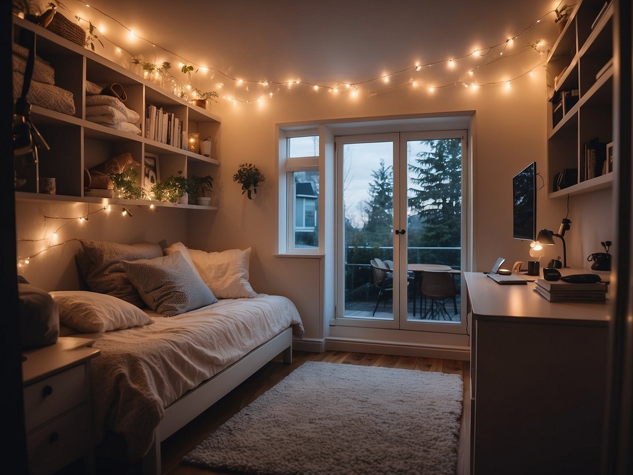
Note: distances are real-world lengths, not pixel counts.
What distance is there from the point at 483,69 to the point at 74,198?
313cm

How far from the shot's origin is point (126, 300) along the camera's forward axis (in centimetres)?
289

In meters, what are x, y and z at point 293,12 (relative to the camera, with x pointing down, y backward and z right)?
(-1.39, -2.85, -0.15)

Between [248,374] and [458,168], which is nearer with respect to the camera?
[248,374]

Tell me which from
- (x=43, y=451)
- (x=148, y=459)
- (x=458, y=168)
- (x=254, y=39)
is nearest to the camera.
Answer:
(x=43, y=451)

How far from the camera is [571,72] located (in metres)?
2.82

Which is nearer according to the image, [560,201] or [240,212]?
[560,201]

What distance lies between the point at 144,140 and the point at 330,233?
182 centimetres

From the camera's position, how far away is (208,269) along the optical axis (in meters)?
3.79

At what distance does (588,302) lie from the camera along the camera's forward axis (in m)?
1.82

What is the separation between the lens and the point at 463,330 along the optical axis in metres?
4.00

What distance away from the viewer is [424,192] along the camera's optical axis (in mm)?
4099

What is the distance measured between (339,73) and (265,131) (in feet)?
2.78

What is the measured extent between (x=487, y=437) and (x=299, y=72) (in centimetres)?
316

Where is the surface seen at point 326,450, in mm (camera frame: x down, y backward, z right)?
(1027, -2221, 46)

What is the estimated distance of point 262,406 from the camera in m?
2.75

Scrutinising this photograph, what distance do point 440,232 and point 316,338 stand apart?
145 cm

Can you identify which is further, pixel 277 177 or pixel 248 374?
pixel 277 177

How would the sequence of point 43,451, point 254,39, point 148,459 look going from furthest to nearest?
point 254,39 → point 148,459 → point 43,451

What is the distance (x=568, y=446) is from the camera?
151cm

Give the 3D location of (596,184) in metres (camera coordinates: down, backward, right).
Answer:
(-0.26, -2.25, 1.34)

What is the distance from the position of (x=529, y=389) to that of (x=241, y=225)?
10.2ft

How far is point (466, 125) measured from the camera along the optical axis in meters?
3.99
